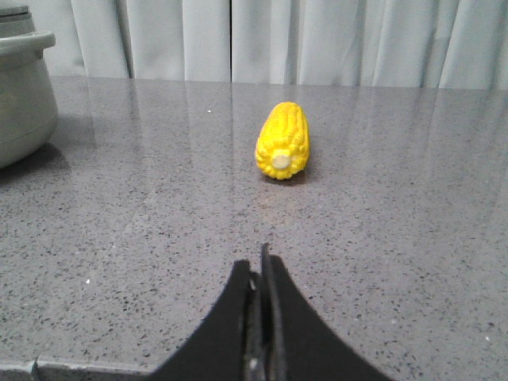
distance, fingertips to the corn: 23.8 centimetres.
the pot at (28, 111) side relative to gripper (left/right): Left.
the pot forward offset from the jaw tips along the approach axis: 26.3 centimetres.
